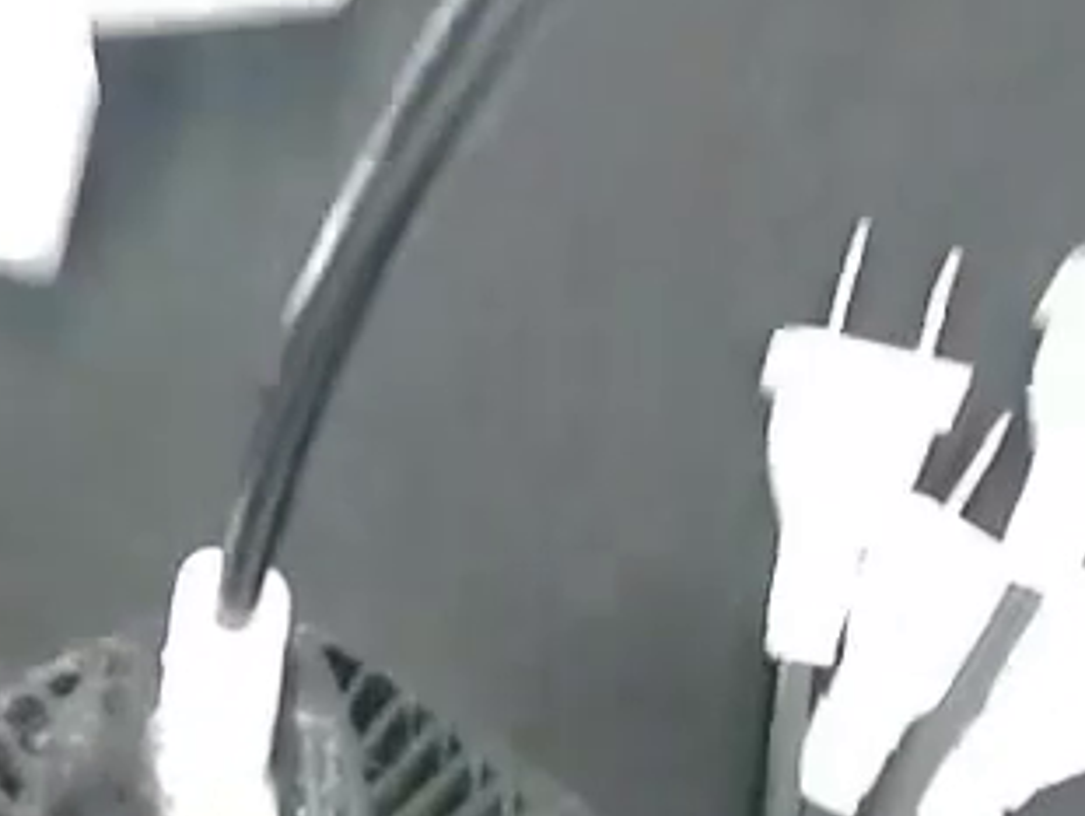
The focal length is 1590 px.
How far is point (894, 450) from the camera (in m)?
0.21
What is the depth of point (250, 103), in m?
0.21
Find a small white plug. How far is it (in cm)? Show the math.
Pixel: (862, 408)
Edges: (772, 409), (916, 481)
Apparent span = sqrt((916 - 772)**2 + (481 - 409)**2) = 161 px
Actual span ~ 2.1 cm
Distance from the camera = focal length * actual span / apparent span = 1590 * 2.1 / 161 = 20.7 cm
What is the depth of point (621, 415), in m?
0.21
